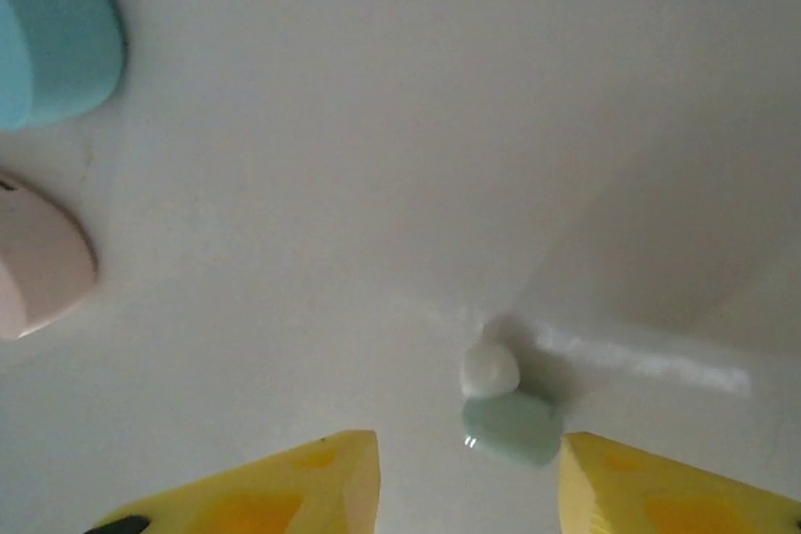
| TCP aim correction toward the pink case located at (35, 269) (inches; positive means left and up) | [+4.6, +0.0] |
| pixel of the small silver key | No small silver key in view. |
